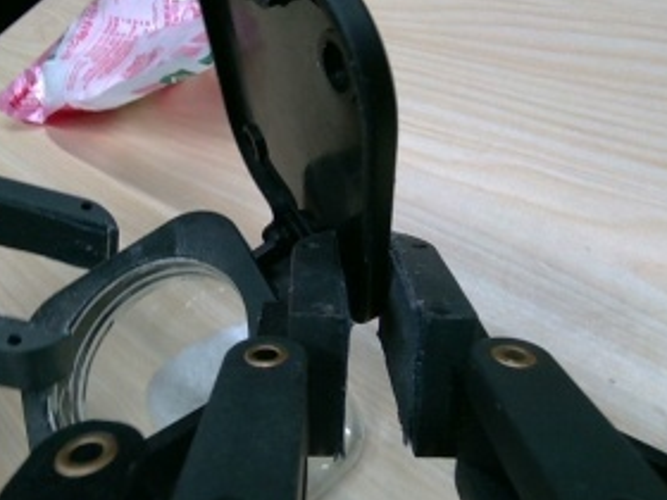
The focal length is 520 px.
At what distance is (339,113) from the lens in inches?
3.19

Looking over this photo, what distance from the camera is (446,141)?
0.250 metres

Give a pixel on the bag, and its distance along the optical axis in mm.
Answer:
(115, 48), 307 mm

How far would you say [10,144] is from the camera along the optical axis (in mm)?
343

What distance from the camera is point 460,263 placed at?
21.6cm

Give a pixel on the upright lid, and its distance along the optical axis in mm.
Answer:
(318,110), 88 mm

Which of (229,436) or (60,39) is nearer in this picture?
(229,436)

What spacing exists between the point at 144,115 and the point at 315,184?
0.842 ft

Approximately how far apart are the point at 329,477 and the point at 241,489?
0.483ft

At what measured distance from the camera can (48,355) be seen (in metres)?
0.122

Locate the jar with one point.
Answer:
(170,375)

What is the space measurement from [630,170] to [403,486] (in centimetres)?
15.7

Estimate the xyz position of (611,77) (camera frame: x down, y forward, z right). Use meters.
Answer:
(-0.082, 0.246, 0.131)

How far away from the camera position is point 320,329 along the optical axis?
0.075 m

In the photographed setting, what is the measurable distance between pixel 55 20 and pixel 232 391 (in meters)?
0.468

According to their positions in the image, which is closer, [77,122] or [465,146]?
[465,146]

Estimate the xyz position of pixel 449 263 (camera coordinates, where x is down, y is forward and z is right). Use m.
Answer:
(0.005, 0.217, 0.048)

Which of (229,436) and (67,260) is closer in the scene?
(229,436)

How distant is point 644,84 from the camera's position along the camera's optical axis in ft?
0.786

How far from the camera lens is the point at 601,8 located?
27.1cm
